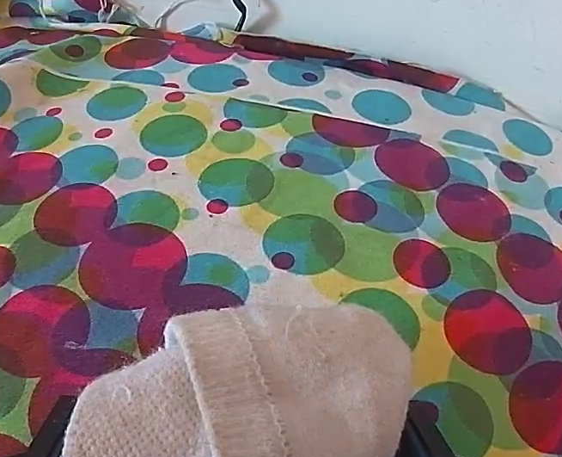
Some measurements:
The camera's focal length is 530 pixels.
[request] Is pixel 438,151 nearer to the point the photo was taken from than pixel 75,13? Write 1 for yes and 0 for no.
[reply] 1
[request] How far does pixel 20,402 lie from the point of view of this shot? Use cm. Just the number.
[reply] 11.7
[request] Along the viewing direction, how far away is pixel 303,82? Use cm. Just the number.
[reply] 22.1
[request] How far is pixel 154,182 from where the picture was taken? Use cm. Just the number.
[reply] 17.4
[request] Could you estimate how far pixel 254,259 is from the camera? Use cm. Just the number.
[reply] 15.4
[request] Not the pixel distance, the real one: how far is pixel 545,102 from pixel 154,182? Use cm. Just the number.
[reply] 17.9
[request] Distance of pixel 20,402 relative to pixel 438,151? Use cm. Just the number.
[reply] 16.7
[request] Any idea how far pixel 75,13 is from pixel 303,82? Use cm. Just the number.
[reply] 12.4
